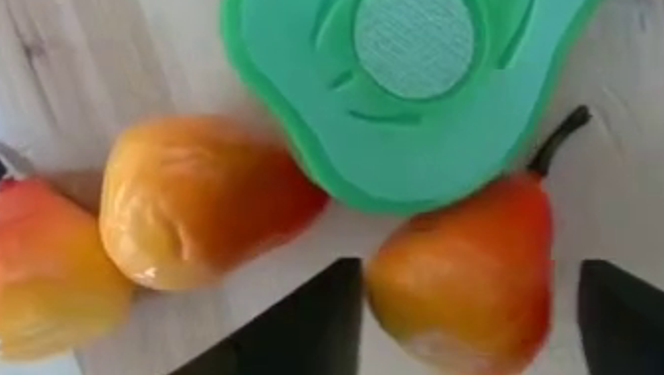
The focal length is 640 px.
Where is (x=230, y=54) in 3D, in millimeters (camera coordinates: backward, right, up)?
(-88, -13, 18)

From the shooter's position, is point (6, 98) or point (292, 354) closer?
point (292, 354)

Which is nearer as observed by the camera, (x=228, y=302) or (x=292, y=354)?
(x=292, y=354)

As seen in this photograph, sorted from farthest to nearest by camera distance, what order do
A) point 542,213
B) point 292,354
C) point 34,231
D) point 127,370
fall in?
1. point 127,370
2. point 34,231
3. point 542,213
4. point 292,354

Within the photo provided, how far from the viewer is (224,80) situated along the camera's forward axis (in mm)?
124

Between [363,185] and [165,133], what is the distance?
35mm

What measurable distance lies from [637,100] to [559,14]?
24mm

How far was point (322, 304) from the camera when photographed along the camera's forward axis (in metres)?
0.086

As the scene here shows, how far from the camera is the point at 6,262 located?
116 millimetres

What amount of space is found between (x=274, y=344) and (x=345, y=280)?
0.88 inches

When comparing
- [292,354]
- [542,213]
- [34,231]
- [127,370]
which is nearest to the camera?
[292,354]

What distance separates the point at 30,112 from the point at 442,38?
0.288 ft

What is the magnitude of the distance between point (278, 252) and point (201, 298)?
0.020m

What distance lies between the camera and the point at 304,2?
0.286 feet

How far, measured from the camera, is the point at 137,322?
13.9cm

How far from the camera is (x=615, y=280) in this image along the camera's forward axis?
0.289 feet

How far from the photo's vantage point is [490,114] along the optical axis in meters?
0.093

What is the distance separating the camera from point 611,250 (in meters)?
0.111

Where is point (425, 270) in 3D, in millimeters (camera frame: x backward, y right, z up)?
(-92, 13, -12)

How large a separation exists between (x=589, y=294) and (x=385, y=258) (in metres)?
0.031

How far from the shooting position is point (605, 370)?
0.287 ft

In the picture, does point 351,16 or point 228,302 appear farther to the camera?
point 228,302

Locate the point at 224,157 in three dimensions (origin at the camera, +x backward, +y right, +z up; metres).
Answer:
(-0.105, -0.017, 0.005)
